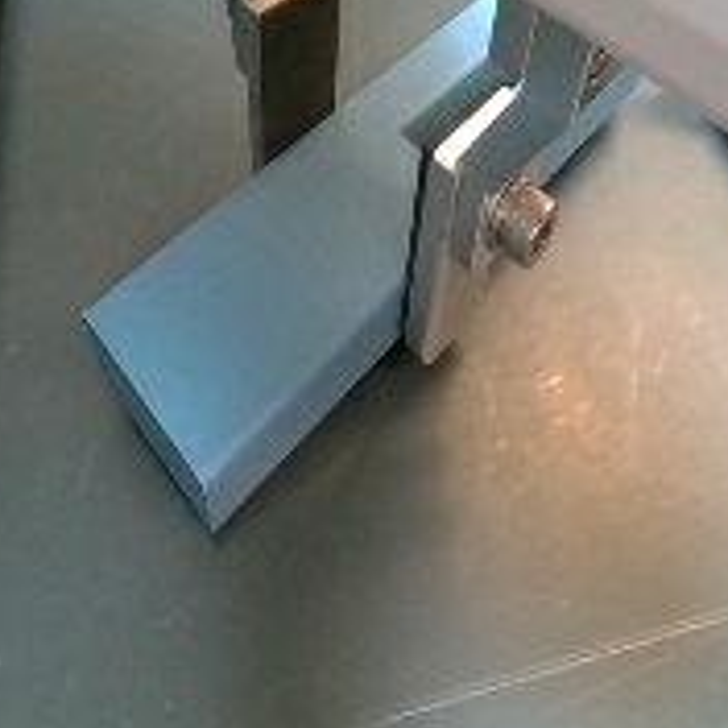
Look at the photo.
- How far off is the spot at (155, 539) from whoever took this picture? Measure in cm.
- Somewhere near 12.4cm.
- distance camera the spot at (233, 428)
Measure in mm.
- About 110mm from the camera.
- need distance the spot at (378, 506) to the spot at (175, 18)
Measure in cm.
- 14.1cm
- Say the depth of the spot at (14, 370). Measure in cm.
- Somewhere near 13.8cm.
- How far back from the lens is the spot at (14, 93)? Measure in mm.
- The spot at (14, 93) sits about 181mm away.
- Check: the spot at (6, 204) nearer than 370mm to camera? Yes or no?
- yes
